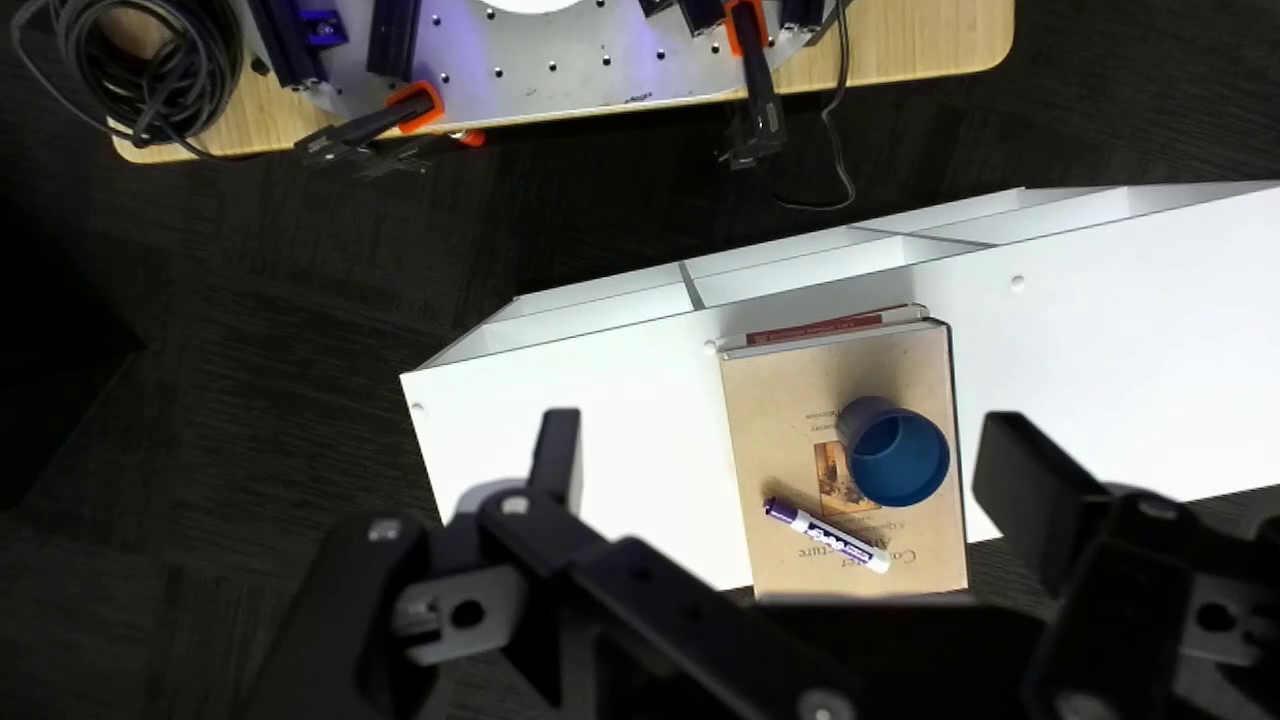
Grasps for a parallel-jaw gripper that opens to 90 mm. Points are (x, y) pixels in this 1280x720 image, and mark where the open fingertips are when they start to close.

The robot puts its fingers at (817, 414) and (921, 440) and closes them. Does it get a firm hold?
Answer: No

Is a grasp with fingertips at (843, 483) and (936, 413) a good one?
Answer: Yes

